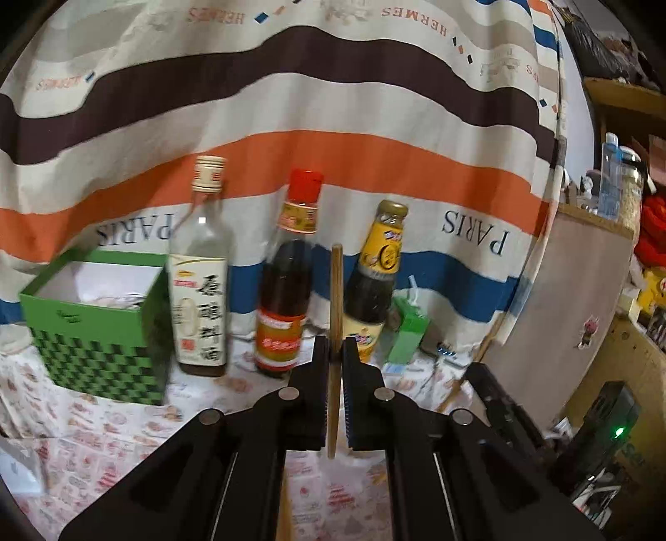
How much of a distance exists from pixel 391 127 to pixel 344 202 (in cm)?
10.2

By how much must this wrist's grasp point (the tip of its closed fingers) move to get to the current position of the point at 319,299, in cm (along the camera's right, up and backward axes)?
(-1.6, 0.5, -20.8)

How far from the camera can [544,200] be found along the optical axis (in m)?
0.303

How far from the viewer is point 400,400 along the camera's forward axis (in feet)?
0.243

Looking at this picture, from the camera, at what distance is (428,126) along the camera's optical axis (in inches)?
10.00

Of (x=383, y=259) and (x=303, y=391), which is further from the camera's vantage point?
(x=383, y=259)

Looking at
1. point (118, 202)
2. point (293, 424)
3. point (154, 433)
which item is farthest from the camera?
point (154, 433)

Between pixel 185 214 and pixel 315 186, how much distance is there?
0.174 meters

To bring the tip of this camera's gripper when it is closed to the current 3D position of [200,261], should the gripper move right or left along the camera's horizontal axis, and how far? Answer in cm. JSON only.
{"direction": "left", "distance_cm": 12.7}

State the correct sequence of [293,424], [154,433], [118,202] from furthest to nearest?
[154,433] > [118,202] > [293,424]

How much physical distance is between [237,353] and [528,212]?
1.613 ft

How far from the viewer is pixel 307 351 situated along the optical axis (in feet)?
1.280

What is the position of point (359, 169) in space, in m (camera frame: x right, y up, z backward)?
(0.031, 0.119, -0.264)

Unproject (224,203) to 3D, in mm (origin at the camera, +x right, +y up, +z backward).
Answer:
(-114, 80, -249)

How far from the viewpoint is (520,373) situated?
0.335 metres

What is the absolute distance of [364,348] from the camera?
32.7 centimetres

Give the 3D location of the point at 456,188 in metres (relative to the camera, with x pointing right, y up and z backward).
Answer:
(0.184, 0.131, -0.327)

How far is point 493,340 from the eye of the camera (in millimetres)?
409

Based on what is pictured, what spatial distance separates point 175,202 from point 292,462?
16.52 inches

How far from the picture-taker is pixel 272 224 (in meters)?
0.268

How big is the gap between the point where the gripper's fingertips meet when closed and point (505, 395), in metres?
0.159

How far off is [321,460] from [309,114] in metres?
0.491

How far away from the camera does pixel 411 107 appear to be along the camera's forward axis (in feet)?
0.758

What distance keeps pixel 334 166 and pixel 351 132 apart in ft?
0.149

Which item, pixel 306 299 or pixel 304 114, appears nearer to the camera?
pixel 304 114

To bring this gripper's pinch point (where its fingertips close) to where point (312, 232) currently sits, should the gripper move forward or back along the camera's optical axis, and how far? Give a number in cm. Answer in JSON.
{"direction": "forward", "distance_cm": 13.7}

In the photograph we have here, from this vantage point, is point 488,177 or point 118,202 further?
point 488,177
